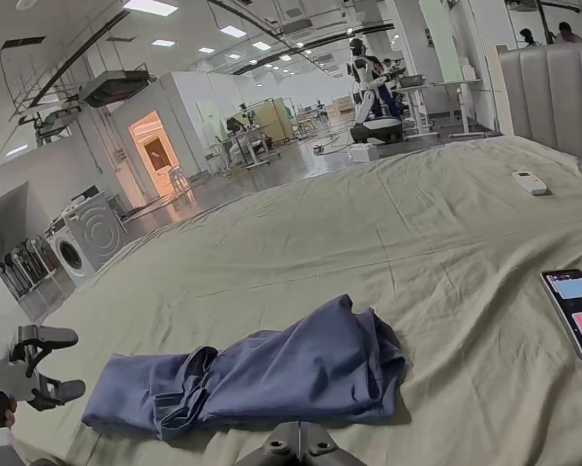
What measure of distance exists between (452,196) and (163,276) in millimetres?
748

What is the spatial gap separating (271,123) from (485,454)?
729.7 centimetres

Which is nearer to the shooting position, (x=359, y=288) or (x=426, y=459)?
(x=426, y=459)

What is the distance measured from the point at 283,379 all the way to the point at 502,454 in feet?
0.72

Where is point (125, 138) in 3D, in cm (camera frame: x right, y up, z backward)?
(-436.0, 270.6, -704.1)

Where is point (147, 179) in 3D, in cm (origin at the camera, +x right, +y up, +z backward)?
(-373.0, 155.0, -726.7)

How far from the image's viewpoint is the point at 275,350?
0.31 metres

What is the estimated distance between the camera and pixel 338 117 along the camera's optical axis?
6603mm

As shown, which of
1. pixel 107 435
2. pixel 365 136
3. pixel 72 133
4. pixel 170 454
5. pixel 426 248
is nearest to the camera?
pixel 170 454

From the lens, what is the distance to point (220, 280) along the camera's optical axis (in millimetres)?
599

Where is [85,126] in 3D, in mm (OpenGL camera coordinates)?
(-5357, 3115, -6512)

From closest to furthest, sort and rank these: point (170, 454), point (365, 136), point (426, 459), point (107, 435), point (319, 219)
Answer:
point (426, 459) < point (170, 454) < point (107, 435) < point (319, 219) < point (365, 136)

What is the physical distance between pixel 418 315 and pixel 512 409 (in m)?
0.16

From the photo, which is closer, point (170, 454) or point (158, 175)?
point (170, 454)

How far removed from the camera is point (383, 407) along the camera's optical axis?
22.6cm

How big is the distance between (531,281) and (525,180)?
39.8 cm

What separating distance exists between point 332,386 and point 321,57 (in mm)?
7614

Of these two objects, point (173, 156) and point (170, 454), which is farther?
point (173, 156)

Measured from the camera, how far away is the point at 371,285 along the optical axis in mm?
419

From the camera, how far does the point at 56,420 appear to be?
34.6cm

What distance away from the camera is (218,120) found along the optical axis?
7.32m

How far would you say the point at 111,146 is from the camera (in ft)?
22.52

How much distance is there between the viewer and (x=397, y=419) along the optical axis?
0.22m
